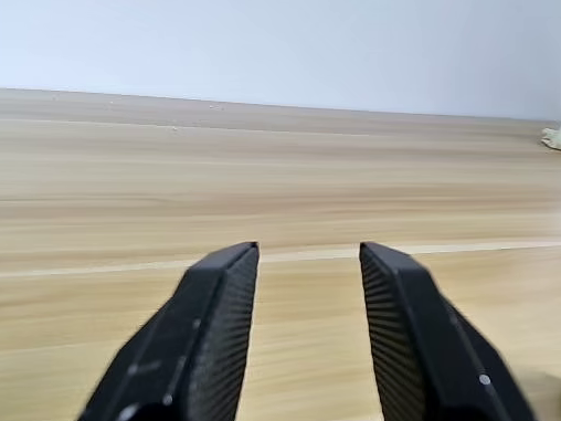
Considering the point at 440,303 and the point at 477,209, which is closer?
the point at 440,303

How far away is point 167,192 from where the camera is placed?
315 millimetres

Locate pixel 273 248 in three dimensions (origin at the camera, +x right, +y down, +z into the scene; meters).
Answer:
(-0.005, 0.028, 0.252)

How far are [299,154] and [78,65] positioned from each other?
368mm

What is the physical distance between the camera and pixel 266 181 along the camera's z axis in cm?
35.2

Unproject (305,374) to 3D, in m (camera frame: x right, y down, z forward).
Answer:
(0.012, 0.079, 0.161)

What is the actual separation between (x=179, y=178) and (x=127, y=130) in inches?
6.18

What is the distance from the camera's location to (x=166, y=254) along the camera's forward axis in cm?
23.8

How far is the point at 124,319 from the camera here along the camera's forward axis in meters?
0.188

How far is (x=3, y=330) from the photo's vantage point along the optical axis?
0.179 metres

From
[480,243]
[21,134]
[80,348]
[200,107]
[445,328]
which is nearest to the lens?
[445,328]

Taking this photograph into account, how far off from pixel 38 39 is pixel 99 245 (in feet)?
1.417

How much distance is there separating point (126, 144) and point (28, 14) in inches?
10.48

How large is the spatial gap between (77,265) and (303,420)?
0.170 m

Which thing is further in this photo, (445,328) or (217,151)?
(217,151)

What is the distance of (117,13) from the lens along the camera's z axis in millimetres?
489

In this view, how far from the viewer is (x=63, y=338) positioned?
0.582 ft

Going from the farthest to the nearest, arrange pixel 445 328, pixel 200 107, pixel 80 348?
pixel 200 107 → pixel 80 348 → pixel 445 328

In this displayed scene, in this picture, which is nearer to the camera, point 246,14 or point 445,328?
point 445,328

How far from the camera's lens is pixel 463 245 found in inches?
10.82

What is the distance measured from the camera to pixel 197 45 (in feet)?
1.708

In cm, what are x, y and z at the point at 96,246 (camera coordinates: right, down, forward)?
(-12.7, 2.5, 24.1)

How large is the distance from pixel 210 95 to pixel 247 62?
8.3 cm
